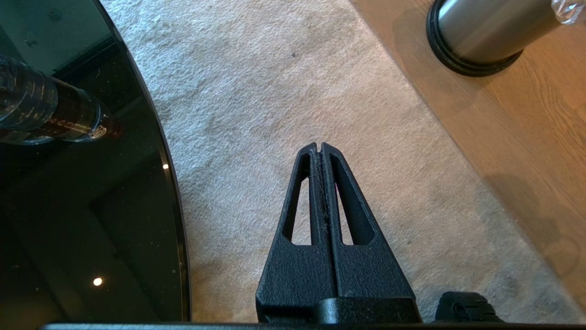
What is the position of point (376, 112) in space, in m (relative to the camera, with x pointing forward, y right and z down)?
(0.677, 0.190, -0.133)

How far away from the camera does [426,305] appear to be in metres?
0.640

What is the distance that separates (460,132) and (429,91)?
0.387 ft

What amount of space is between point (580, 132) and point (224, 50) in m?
0.842

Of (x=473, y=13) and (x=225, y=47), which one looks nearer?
(x=473, y=13)

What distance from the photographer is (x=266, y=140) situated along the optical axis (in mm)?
670

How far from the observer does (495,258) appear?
0.650 meters

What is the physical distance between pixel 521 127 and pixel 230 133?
2.189ft

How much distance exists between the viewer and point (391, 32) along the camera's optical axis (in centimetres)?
69.7

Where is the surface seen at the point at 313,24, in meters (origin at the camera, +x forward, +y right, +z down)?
(0.694, 0.049, -0.345)

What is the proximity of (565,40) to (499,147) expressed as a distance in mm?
304

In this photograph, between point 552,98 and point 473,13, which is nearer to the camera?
point 473,13

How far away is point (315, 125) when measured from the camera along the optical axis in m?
0.673

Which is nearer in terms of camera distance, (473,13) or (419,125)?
(473,13)

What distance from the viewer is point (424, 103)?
68.0 cm

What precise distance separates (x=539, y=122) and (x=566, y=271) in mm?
336

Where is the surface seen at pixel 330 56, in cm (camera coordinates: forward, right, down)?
(68.8, 8.8, -26.6)

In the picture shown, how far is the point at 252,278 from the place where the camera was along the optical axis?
2.106ft

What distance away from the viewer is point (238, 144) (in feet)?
2.193

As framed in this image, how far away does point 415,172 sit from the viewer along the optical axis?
0.665 meters

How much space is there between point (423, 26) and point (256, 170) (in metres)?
0.521
